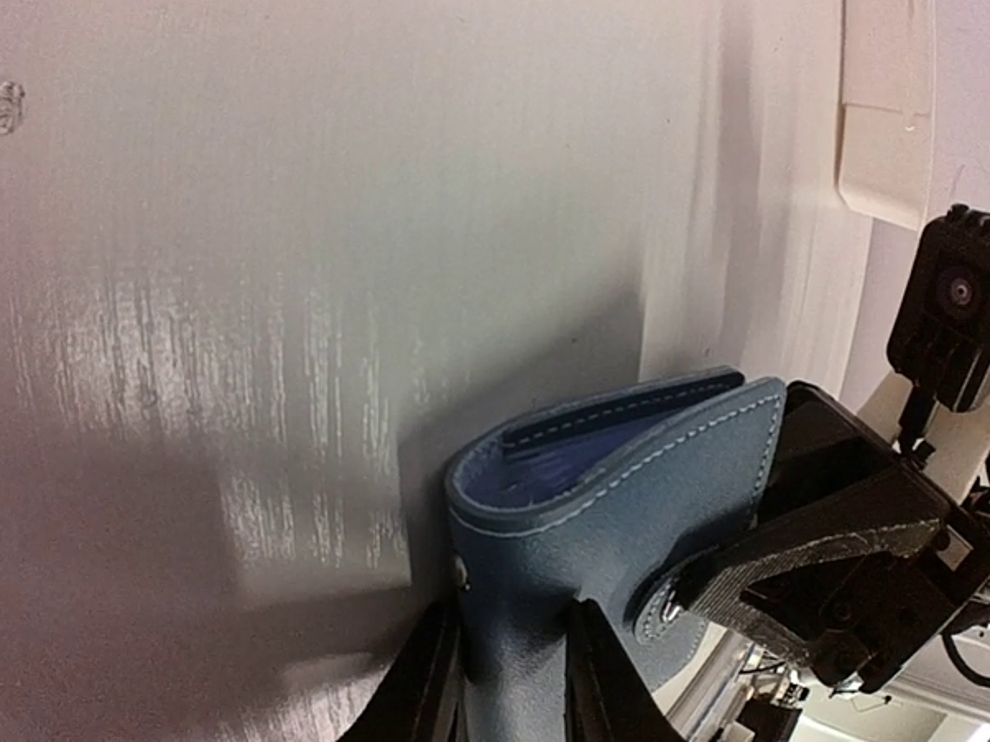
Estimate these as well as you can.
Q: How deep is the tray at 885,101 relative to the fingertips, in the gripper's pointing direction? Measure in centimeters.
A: 25.2 cm
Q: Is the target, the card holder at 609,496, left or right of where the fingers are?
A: right
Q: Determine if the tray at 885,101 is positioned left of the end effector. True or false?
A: false
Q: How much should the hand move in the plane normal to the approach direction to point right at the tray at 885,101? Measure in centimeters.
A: 23.4 cm right; 10.3 cm up
